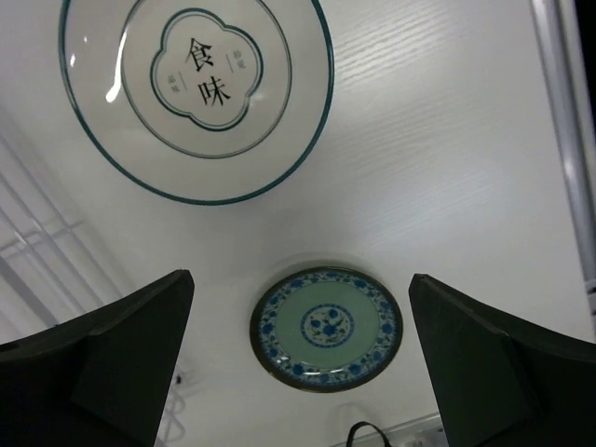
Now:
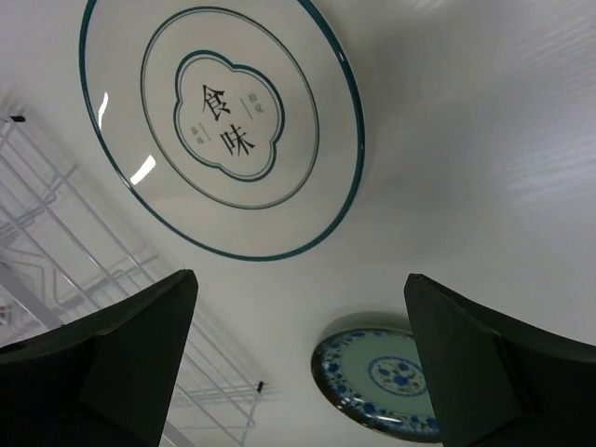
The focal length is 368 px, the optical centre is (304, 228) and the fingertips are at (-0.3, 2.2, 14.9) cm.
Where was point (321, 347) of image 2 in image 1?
[261, 305]
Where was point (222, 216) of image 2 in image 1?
[180, 164]
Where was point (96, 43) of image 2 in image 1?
out of view
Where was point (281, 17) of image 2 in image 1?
out of view
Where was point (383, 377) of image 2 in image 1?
[314, 330]
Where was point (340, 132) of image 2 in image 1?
[310, 89]
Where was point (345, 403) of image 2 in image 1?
[276, 368]
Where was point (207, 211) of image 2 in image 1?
[165, 159]
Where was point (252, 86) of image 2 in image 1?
[239, 45]
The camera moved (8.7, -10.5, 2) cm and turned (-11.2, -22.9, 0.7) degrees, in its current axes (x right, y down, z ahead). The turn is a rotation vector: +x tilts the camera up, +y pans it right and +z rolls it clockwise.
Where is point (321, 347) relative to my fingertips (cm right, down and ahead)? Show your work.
In image 1: (261, 305)
Lens distortion: small
With the camera's turn undone = (261, 305) rotated by (11.2, 22.9, -0.7) degrees = (411, 232)
Shift in y = 232 - 347 = -115 px
Pixels from centre = 232 - 228 = 4 px
Depth = (focal length * move down - pixels from centre * move ahead) / shift = (368 * (-10.5) - 4 * 2) / (-115) = (-3864 - 8) / (-115) = -3872 / (-115) = 33.7 cm
Right of the camera = (x - centre x) * depth / focal length = (321 - 304) * 33.7 / 368 = 1.6 cm
Down from the camera = (y - centre y) * depth / focal length = (347 - 228) * 33.7 / 368 = 10.9 cm
From the fingertips = (right, down, depth) - fingertips = (1.6, 10.9, 33.7) - (-0.3, 2.2, 14.9) = (1.9, 8.7, 18.8) cm
Between the fingers? no
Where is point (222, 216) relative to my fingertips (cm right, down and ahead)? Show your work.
In image 1: (180, 164)
Lens distortion: small
With the camera's turn undone = (180, 164) rotated by (11.2, 22.9, -0.7) degrees = (328, 92)
Shift in y = 92 - 216 = -124 px
Pixels from centre = 92 - 228 = -136 px
Depth = (focal length * move down - pixels from centre * move ahead) / shift = (368 * (-10.5) - (-136) * 2) / (-124) = (-3864 - (-272)) / (-124) = -3592 / (-124) = 29.0 cm
Right of the camera = (x - centre x) * depth / focal length = (222 - 304) * 29.0 / 368 = -6.5 cm
Down from the camera = (y - centre y) * depth / focal length = (216 - 228) * 29.0 / 368 = -0.9 cm
From the fingertips = (right, down, depth) - fingertips = (-6.5, -0.9, 29.0) - (-0.3, 2.2, 14.9) = (-6.2, -3.1, 14.1) cm
Between the fingers? no
